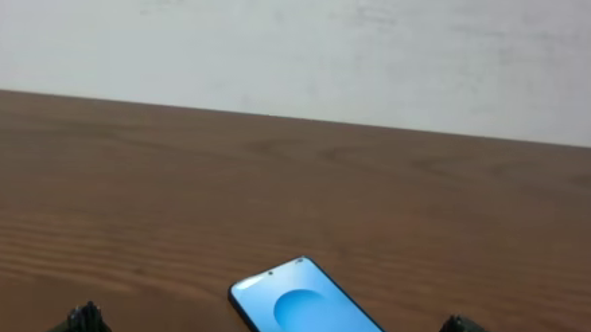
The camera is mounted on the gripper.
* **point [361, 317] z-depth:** 0.302 m
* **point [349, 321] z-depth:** 0.298 m
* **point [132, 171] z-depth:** 0.452 m
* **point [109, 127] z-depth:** 0.534 m
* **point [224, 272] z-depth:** 0.337 m
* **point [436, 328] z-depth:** 0.314 m
